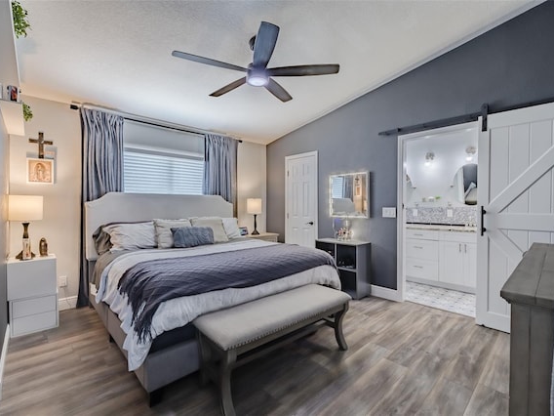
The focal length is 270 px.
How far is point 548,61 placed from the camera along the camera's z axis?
8.28 feet

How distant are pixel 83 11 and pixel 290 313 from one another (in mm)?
2714

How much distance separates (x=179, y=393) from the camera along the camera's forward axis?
1.83 meters

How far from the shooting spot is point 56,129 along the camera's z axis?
3.26m

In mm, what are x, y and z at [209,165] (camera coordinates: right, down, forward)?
(-1148, -718, 4585)

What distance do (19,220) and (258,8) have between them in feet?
9.70

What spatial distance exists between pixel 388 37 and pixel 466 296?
3.45 metres

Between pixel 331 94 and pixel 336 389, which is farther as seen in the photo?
pixel 331 94

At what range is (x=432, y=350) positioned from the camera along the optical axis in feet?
7.81

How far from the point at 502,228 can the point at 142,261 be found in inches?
136

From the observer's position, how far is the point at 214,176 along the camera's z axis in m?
4.62

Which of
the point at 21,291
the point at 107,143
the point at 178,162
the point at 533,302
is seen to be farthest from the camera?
the point at 178,162

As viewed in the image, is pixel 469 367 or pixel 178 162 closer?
pixel 469 367

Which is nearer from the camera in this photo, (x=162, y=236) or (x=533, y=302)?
(x=533, y=302)

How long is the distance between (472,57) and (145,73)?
3.53 meters

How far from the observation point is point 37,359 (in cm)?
221

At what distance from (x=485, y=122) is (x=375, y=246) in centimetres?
191

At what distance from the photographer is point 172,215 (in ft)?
13.1

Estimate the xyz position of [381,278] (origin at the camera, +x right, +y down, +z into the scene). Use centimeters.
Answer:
(144, 97, 374)

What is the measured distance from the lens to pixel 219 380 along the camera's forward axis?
166 centimetres

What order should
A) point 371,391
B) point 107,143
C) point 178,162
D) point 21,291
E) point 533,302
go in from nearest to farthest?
point 533,302, point 371,391, point 21,291, point 107,143, point 178,162

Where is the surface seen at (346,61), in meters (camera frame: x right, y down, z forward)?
(0.79, -1.66, 3.08)

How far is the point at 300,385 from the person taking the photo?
6.22 ft
